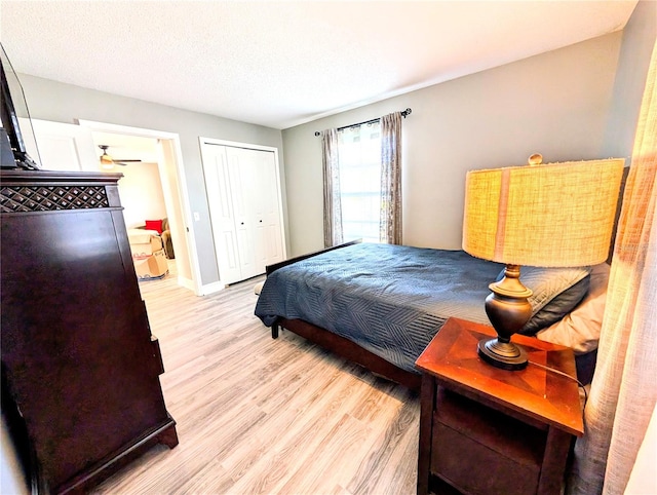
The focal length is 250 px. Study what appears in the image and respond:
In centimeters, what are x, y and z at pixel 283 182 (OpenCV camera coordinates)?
(-81, -118, 450)

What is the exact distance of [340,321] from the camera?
1.74 m

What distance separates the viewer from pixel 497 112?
252 centimetres

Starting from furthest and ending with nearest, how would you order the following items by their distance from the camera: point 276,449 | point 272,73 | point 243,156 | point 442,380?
point 243,156
point 272,73
point 276,449
point 442,380

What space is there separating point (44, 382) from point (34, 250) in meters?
0.51

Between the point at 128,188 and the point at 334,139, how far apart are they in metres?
5.85

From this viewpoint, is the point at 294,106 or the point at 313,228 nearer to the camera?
the point at 294,106

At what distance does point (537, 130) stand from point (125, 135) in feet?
14.1

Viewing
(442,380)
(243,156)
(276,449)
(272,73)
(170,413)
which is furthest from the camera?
(243,156)

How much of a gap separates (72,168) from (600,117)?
15.7 ft

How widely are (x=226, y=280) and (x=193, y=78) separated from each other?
2.59 meters

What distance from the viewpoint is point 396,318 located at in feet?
4.83

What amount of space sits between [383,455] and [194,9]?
276 cm

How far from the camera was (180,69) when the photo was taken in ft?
7.18

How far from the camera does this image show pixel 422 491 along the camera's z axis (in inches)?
40.4

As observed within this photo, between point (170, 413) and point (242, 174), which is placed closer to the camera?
point (170, 413)

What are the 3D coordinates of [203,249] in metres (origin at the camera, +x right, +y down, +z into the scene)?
(-1.77, 0.02, 3.52)

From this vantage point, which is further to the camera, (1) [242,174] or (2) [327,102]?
(1) [242,174]

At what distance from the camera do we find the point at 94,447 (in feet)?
3.61

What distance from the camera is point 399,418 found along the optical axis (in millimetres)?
1451

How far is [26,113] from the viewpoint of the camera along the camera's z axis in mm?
1764

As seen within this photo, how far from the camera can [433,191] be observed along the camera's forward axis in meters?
2.99

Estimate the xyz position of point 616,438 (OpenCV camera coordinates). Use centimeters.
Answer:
(71, 47, 61)
